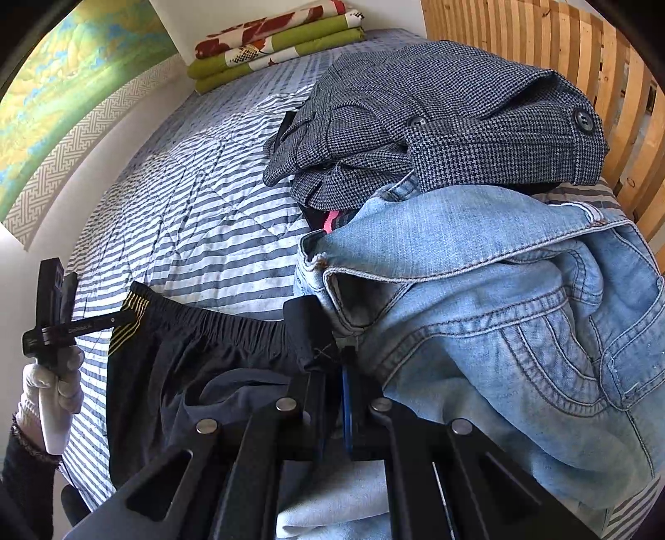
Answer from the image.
> What distance is the surface at (480, 256) from the camera at?
a: 13.3 cm
b: 28.9 cm
c: 19.6 cm
d: 9.0 cm
d
> Determine whether the elastic waistband at (233, 328) is located at a distance greater than 50 cm from the camera.
a: Yes
b: No
b
> In the actual world, the surface at (469, 236) is how far from the elastic waistband at (233, 328)?
a: 50.2 cm
b: 19.3 cm
c: 31.1 cm
d: 81.1 cm
b
> How far off is the surface at (493, 288) from the surface at (273, 194)?
a: 7.6 cm
b: 14.4 cm
c: 4.0 cm
d: 27.1 cm
d
> What's the distance to the surface at (286, 229) from the camera position?
a: 16.0 cm
b: 71.9 cm
c: 43.5 cm
d: 26.4 cm
d
> distance from camera to the surface at (273, 194)?
a: 29.4 cm
b: 51.9 cm
c: 91.7 cm
d: 162.0 cm
a
> In this picture, how far from the camera is the surface at (392, 239)?
a: 18.1 cm
b: 11.3 cm
c: 7.0 cm
b
> Tell me the distance from the viewpoint to the surface at (493, 288).
a: 4.5 cm
b: 19.2 cm
c: 9.3 cm
c
